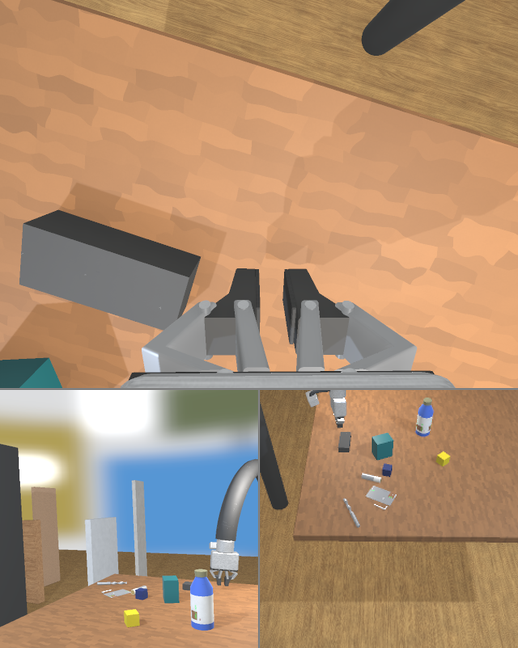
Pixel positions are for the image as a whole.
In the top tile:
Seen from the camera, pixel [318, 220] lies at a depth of 0.14 meters.
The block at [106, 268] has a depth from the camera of 0.13 meters.
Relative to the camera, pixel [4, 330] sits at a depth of 0.17 meters.
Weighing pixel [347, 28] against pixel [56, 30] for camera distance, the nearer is pixel [56, 30].
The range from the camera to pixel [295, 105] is 0.12 meters.
